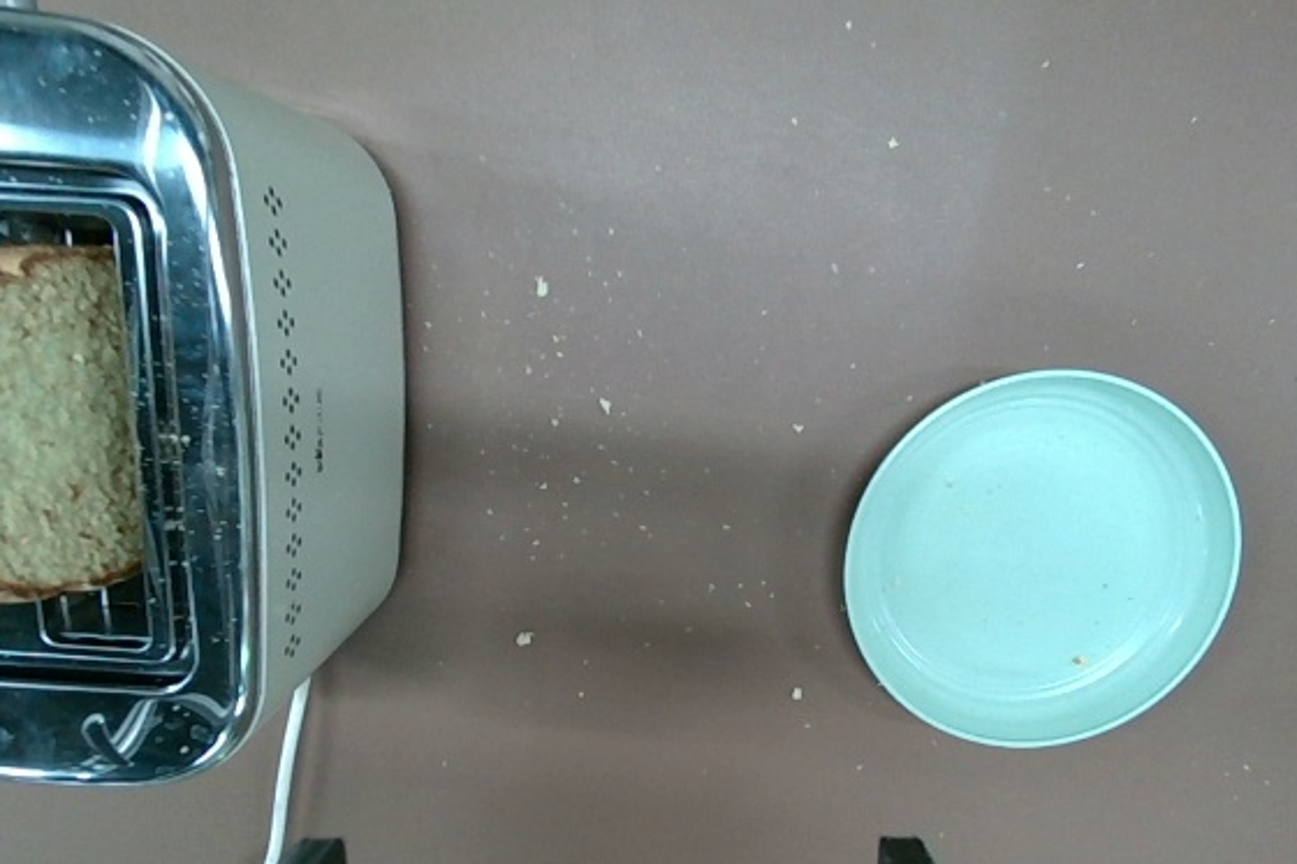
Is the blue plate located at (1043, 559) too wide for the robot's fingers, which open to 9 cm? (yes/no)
yes
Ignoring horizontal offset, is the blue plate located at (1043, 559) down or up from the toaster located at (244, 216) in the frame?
down
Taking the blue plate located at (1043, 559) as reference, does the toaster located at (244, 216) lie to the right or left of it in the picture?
left
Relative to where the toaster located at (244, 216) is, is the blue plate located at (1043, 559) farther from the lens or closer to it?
farther
